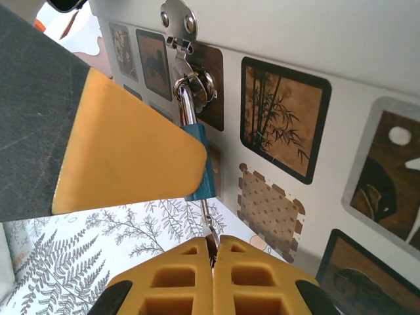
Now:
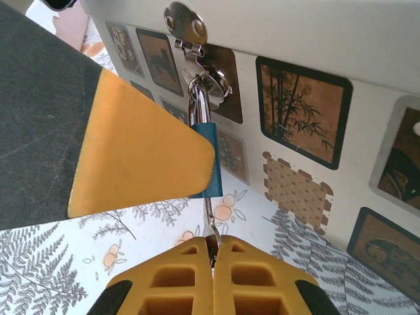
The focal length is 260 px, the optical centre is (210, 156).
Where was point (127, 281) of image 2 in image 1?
on the gripper
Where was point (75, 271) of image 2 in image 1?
hidden
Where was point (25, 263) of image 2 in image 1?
[65, 274]
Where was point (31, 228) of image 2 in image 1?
[70, 239]
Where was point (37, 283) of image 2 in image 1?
[76, 295]
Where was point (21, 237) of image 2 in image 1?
[62, 247]
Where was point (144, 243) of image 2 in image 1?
hidden
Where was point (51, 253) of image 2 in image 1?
[89, 267]
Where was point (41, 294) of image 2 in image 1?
[79, 307]
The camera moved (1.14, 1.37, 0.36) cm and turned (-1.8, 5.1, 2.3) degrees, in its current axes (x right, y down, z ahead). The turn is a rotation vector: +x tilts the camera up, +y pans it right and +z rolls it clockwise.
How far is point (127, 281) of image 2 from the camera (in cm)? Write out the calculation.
Same point in image 1: it moves with the camera, so can't triangulate
Depth ≈ 6.4 cm
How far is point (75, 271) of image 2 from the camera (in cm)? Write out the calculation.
Same point in image 1: hidden, so can't triangulate
Depth ≈ 20.3 cm
